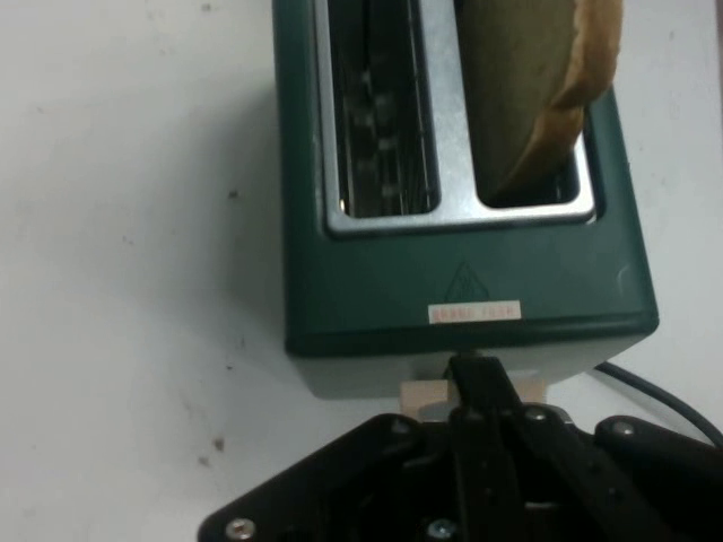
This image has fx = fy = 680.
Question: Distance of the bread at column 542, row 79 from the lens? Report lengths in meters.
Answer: ~0.223m

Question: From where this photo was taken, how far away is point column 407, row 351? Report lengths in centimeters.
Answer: ~23.5cm

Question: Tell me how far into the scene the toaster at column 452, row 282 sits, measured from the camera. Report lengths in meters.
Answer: ~0.233m

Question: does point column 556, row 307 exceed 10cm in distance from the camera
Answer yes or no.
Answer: yes

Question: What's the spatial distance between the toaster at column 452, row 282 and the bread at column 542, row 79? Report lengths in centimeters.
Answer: ~7.3cm

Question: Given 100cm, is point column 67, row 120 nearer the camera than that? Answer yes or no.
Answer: yes

